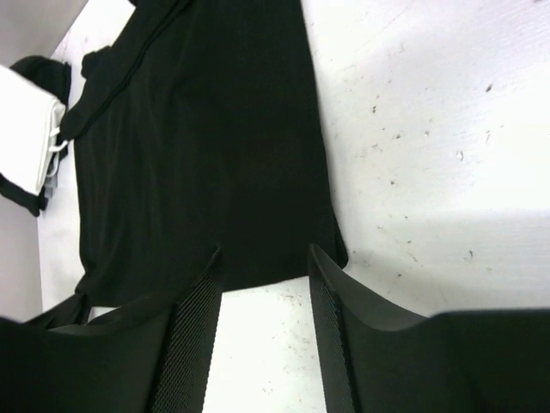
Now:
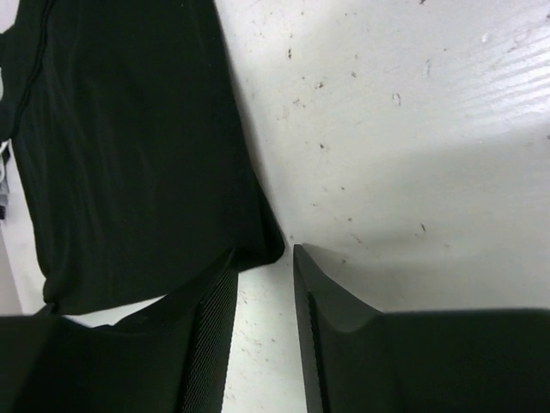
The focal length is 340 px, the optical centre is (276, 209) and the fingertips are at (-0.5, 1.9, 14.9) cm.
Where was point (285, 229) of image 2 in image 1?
[349, 244]
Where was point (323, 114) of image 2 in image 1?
[397, 158]
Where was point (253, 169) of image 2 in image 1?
[327, 193]
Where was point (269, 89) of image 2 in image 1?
[351, 133]
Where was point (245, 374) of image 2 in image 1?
[287, 369]
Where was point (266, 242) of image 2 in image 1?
[336, 254]
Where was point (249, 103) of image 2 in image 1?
[332, 142]
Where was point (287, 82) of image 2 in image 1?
[368, 130]
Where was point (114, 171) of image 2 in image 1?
[188, 181]
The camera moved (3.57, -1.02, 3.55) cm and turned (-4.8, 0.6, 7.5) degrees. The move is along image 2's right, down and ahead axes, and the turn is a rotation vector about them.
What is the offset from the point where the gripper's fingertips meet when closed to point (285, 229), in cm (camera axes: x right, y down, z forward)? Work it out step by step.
Match in image 1: (349, 244)
Lens distortion: small
With the camera's turn undone = (349, 244) rotated by (4.8, -0.6, -7.5) degrees = (347, 206)
Parallax in x = 347 - 285 = 62 px
Pixels from centre = 347 - 276 = 71 px
Depth = (focal length × move right - pixels from centre × move ahead) / parallax = (340 × 3.57 - 71 × 3.55) / 62 = (1213.8 - 252.05) / 62 = 961.75 / 62 = 15.5 cm
Right of the camera = (x - centre x) × depth / focal length = (285 - 276) × 15.5 / 340 = 0.4 cm
Down from the camera = (y - centre y) × depth / focal length = (229 - 209) × 15.5 / 340 = 0.9 cm
From the fingertips = (right, down, depth) - fingertips = (0.4, 0.9, 15.5) - (-0.5, 1.9, 14.9) = (0.9, -1.0, 0.6) cm
Between the fingers? maybe
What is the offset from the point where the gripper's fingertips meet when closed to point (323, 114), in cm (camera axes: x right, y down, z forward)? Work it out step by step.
Match in image 1: (397, 158)
Lens distortion: small
With the camera's turn undone = (397, 158) rotated by (4.8, -0.6, -7.5) degrees = (386, 113)
Parallax in x = 386 - 323 = 63 px
Pixels from centre = 386 - 276 = 110 px
Depth = (focal length × move right - pixels from centre × move ahead) / parallax = (340 × 3.57 - 110 × 3.55) / 63 = (1213.8 - 390.5) / 63 = 823.3 / 63 = 13.1 cm
Right of the camera = (x - centre x) × depth / focal length = (323 - 276) × 13.1 / 340 = 1.8 cm
Down from the camera = (y - centre y) × depth / focal length = (114 - 209) × 13.1 / 340 = -3.7 cm
From the fingertips = (right, down, depth) - fingertips = (1.8, -3.7, 13.1) - (-0.5, 1.9, 14.9) = (2.3, -5.6, -1.8) cm
Between the fingers? no
